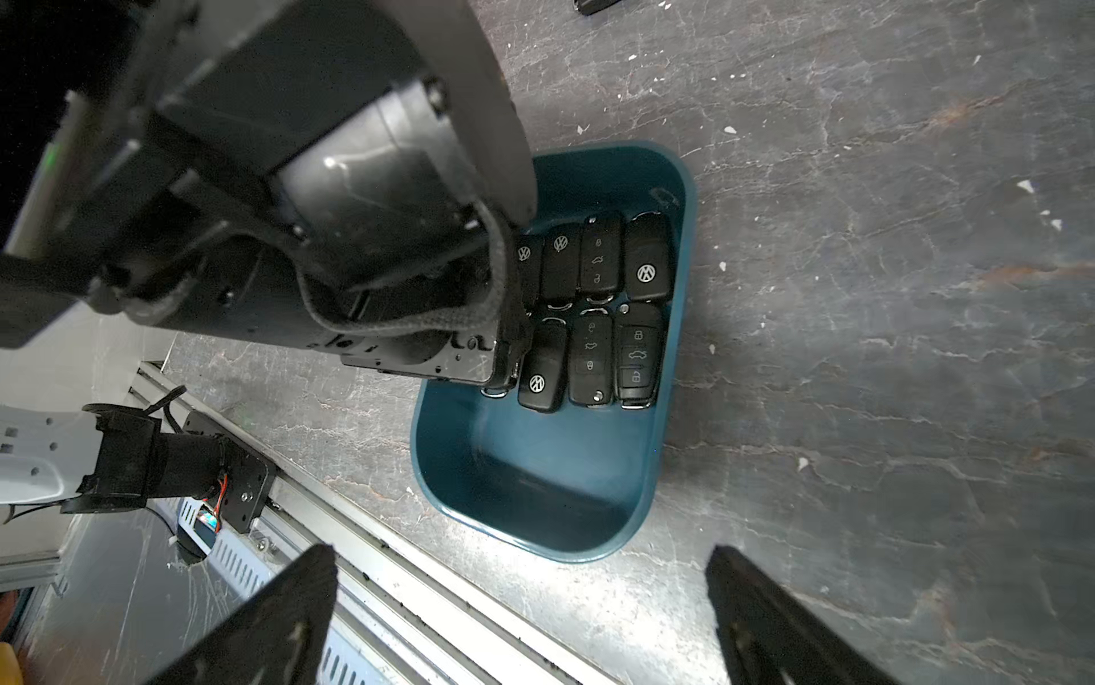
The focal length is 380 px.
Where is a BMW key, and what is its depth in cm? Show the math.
Location: (591, 341)
Endpoints: (590, 310), (590, 405)
Apparent size = 405 - 310 = 95 px
Real size ≈ 6.5 cm
Distance from the camera = focal length · real size / apparent size = 380 · 6.5 / 95 = 26.0 cm
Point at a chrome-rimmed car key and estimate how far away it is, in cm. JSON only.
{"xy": [640, 326], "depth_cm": 26.1}
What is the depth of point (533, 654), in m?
0.261
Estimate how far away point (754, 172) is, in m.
0.278
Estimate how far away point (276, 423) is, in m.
0.434
